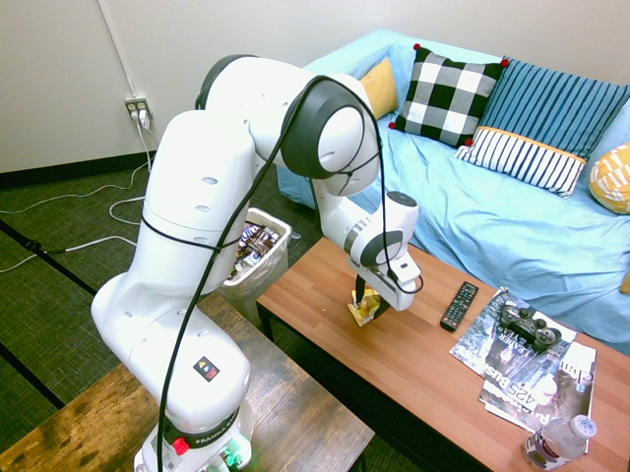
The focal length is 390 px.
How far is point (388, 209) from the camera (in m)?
0.77
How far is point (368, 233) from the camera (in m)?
0.74
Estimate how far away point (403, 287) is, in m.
0.84
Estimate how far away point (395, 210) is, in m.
0.76
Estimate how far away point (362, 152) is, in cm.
52.4
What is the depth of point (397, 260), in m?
0.85
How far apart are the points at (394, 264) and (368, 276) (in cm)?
10.9
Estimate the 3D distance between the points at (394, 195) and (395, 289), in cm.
22.2
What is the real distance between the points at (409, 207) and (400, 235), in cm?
5.8
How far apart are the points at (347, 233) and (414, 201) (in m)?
0.15
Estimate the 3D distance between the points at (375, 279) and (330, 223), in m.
0.21
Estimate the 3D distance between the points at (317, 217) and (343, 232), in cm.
6.8
